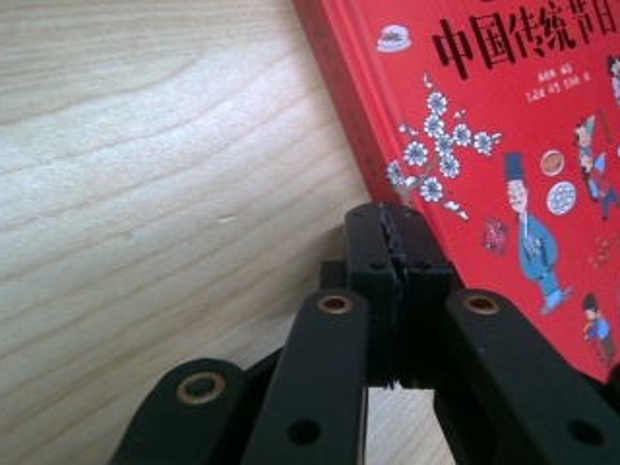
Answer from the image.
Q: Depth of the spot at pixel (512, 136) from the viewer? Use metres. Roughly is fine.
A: Roughly 0.13 m.
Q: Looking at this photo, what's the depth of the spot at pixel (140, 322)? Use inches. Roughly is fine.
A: 3 in, roughly.
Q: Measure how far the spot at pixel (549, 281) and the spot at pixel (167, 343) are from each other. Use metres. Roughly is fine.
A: Around 0.12 m.
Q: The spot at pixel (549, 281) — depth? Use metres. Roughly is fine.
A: That's 0.14 m.
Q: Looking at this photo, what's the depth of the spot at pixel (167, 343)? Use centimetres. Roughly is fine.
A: Looks like 9 cm.
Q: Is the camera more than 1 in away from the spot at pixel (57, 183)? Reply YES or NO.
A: YES
